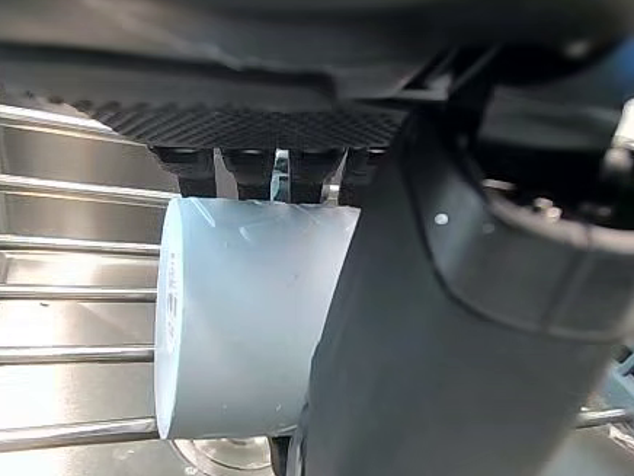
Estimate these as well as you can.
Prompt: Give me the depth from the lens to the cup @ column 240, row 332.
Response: 10.7 centimeters

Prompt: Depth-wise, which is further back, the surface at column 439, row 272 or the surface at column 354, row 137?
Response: The surface at column 354, row 137

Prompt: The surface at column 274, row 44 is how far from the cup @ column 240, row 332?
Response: 7.6 centimeters

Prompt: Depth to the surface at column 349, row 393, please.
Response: 6.9 centimeters

